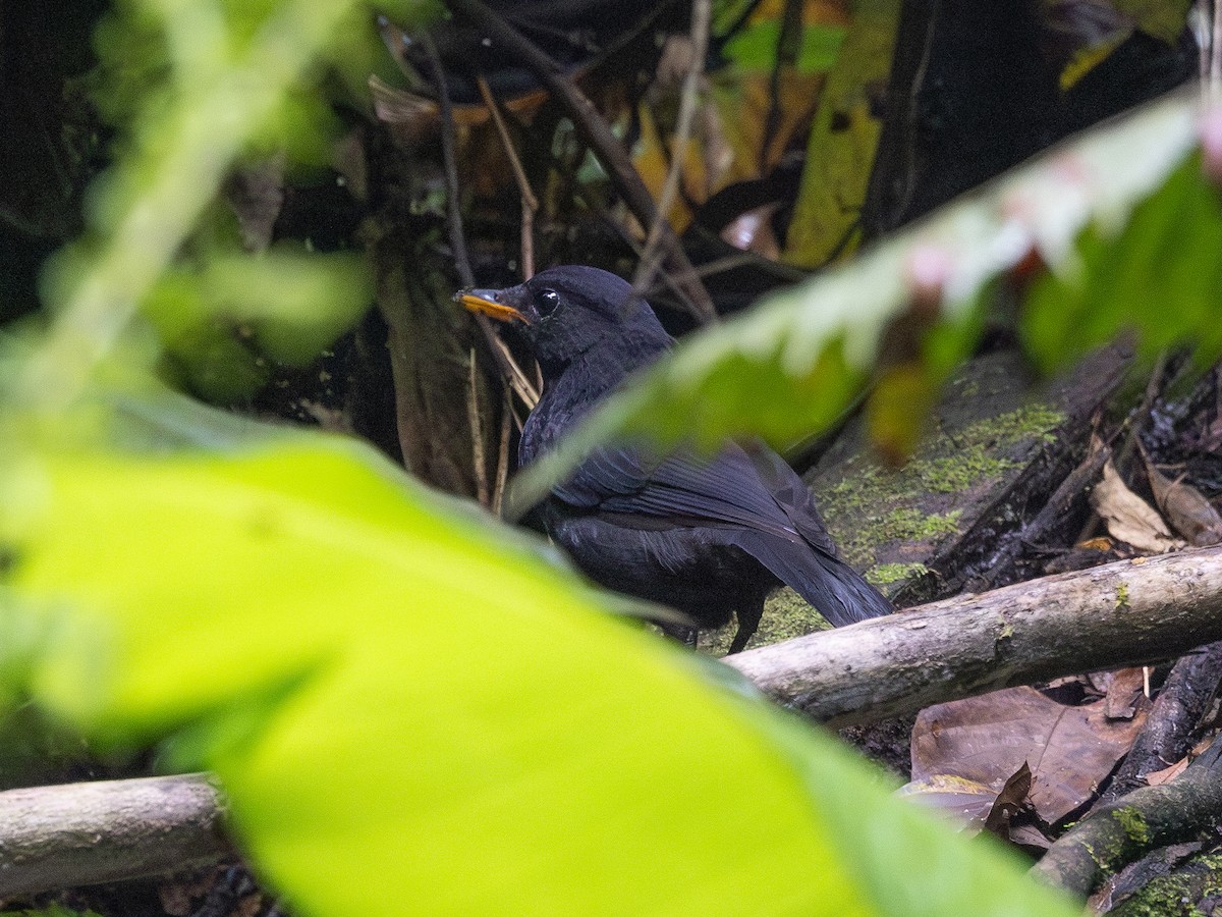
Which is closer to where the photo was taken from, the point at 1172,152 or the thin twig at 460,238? The point at 1172,152
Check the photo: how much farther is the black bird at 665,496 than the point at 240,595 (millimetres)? 363 millimeters
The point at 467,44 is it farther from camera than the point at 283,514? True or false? True
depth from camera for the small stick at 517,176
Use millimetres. 714 millimeters
